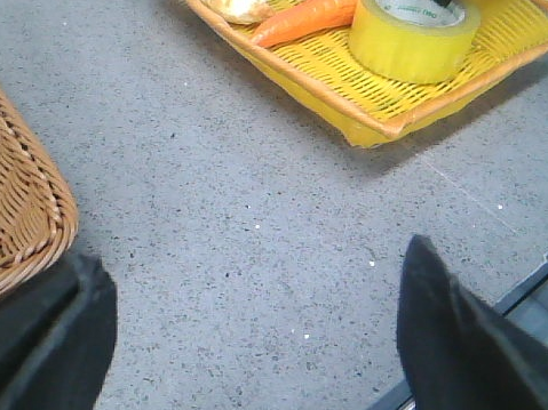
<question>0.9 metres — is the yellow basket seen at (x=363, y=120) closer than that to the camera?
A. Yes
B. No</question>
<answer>A.</answer>
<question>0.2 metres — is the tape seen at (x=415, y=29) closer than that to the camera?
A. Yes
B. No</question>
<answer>B.</answer>
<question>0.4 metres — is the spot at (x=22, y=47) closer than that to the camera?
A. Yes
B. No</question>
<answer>B.</answer>
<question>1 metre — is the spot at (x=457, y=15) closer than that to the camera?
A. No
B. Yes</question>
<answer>B.</answer>
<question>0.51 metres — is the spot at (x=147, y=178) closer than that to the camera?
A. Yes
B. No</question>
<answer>A.</answer>
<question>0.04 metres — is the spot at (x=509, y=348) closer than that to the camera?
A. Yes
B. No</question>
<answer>B.</answer>
